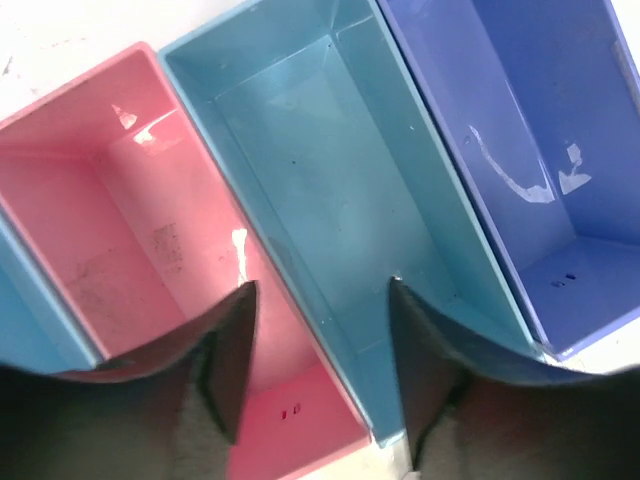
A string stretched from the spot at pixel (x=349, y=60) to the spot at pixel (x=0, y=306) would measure 22.2 cm.
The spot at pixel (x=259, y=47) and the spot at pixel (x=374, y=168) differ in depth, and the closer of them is the spot at pixel (x=259, y=47).
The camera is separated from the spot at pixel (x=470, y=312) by 20.4 cm.
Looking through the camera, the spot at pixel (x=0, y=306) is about 20.4 cm away.
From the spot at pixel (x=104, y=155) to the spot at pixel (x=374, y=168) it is 14.2 cm.
